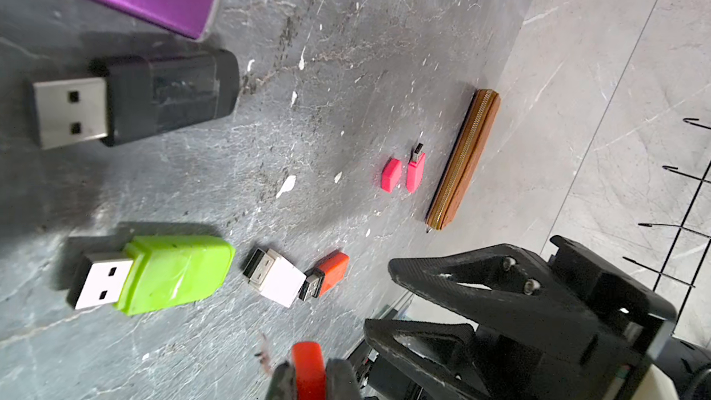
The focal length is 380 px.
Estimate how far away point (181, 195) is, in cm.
11.3
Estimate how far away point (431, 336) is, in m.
0.183
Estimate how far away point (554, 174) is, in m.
0.717
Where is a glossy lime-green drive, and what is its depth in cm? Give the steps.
Location: (183, 264)
Endpoints: (175, 236), (175, 305)
Span in pixels = 305 - 236 = 69 px
Real span ≈ 2.0 cm
Distance = focal length · real span / span in pixels = 380 · 2.0 / 69 = 11.0 cm
